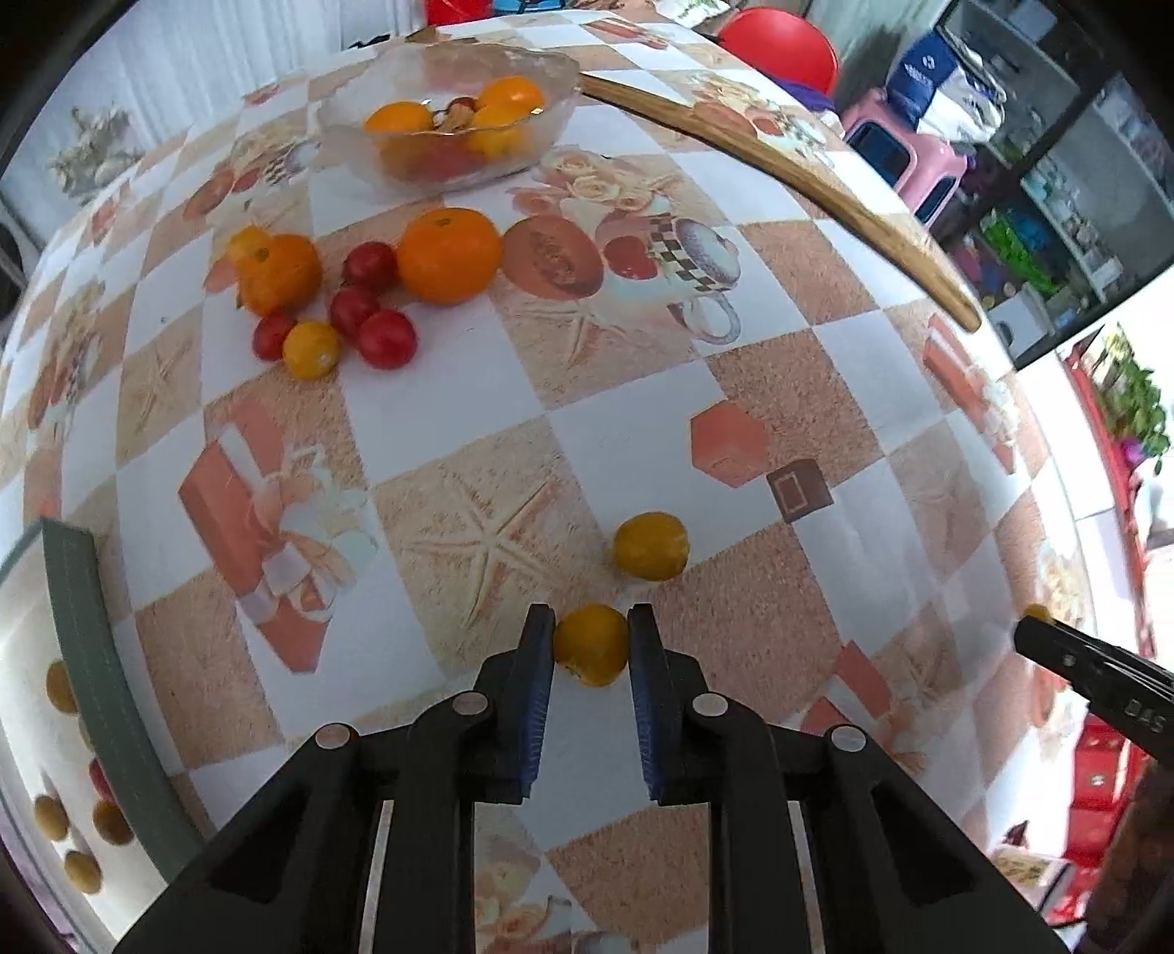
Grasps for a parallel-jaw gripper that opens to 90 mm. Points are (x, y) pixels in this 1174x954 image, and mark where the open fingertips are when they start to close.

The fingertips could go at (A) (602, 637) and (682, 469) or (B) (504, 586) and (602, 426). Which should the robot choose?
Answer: A

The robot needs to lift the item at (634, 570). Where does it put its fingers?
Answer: [[577, 539], [708, 558]]

